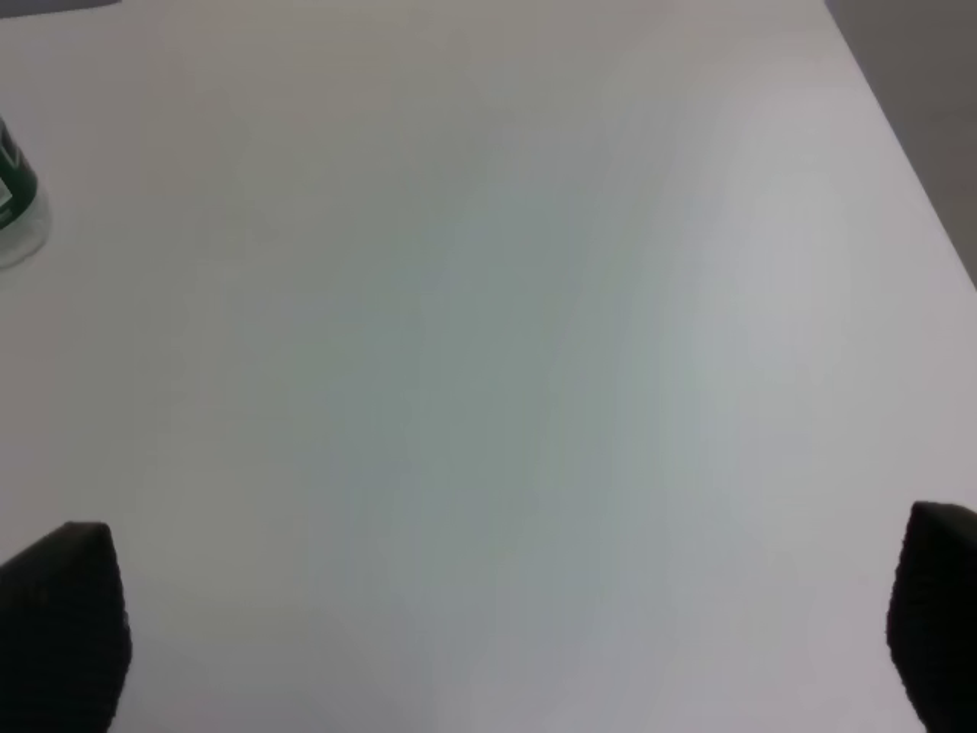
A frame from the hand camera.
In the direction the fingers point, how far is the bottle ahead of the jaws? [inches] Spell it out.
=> Fourteen inches.
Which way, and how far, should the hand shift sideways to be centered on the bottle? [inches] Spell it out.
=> Nine inches left.
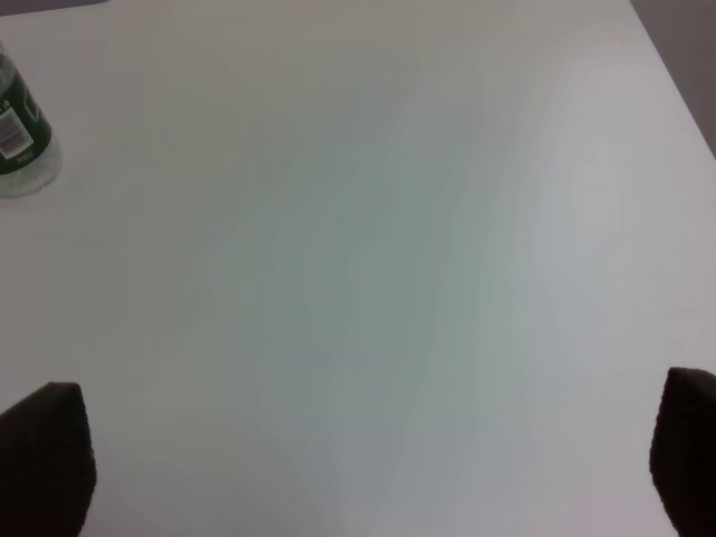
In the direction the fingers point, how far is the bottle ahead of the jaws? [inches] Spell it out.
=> Fourteen inches.
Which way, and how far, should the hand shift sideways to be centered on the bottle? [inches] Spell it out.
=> Nine inches left.
